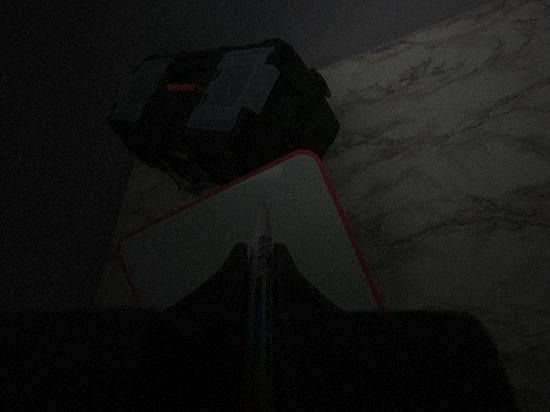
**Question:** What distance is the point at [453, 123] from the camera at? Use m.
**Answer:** 0.511m.

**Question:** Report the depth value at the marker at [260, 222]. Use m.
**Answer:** 0.167m.

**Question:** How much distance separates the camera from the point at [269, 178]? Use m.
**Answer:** 0.408m.

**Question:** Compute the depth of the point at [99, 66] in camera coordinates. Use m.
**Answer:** 0.758m.

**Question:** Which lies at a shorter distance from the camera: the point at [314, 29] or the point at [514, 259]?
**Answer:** The point at [514, 259].

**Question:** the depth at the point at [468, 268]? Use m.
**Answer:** 0.423m.

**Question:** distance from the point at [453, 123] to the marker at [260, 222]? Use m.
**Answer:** 0.462m.

